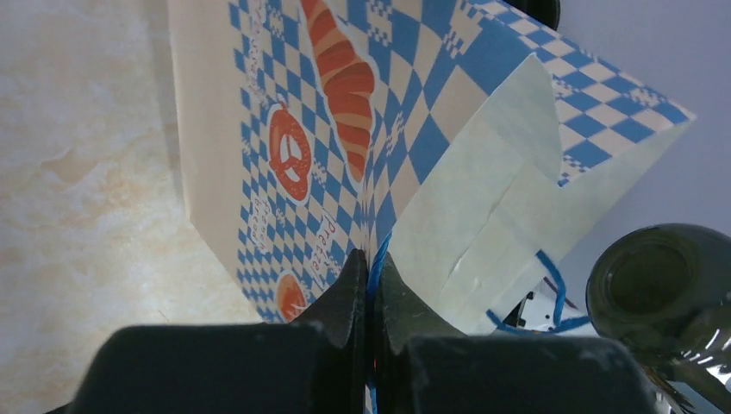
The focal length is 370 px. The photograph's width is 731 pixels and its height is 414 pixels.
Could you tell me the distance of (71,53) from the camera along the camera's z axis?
1.109 feet

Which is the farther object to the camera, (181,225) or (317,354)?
(181,225)

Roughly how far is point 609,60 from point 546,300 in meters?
0.474

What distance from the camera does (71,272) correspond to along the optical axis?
0.371 metres

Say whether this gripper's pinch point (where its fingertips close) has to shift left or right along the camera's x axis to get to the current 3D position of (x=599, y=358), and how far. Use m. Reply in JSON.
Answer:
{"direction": "right", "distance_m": 0.019}

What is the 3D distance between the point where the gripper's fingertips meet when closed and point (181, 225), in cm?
34.9

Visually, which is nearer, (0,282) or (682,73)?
(0,282)

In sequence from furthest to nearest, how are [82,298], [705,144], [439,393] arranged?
[705,144], [82,298], [439,393]

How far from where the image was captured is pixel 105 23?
348 millimetres

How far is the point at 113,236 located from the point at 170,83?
172mm

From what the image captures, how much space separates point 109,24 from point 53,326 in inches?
11.96

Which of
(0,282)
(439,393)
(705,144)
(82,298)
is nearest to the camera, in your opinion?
(439,393)

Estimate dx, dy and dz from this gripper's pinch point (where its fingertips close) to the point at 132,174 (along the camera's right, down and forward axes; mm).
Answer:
(-250, -53, 236)

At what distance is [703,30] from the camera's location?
0.588 metres

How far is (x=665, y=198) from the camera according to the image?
0.680 meters

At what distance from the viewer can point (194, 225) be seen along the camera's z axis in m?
0.414

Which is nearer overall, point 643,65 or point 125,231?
point 125,231

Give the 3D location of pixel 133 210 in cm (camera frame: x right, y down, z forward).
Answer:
(-25.3, 0.3, 39.2)

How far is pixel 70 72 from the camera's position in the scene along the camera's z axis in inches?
13.40

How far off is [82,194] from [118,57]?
13.9 cm

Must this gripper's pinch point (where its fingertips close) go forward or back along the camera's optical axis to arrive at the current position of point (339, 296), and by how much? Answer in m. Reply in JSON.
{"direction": "back", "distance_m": 0.057}

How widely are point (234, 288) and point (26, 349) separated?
0.661 feet

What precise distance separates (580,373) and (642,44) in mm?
836

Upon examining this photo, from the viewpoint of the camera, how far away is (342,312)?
0.268ft

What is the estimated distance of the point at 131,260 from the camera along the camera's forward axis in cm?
40.0

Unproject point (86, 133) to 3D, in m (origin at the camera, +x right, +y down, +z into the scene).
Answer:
(-0.276, -0.071, 0.356)

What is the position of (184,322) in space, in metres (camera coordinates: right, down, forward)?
(-0.226, 0.139, 0.446)
